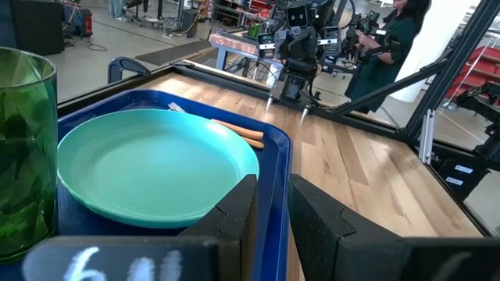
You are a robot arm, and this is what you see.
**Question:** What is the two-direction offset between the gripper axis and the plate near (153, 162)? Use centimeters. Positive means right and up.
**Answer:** (-15.1, -9.4)

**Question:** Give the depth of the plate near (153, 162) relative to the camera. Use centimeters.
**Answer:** 36.0

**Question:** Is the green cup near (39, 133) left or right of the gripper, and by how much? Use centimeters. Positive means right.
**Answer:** -16.5

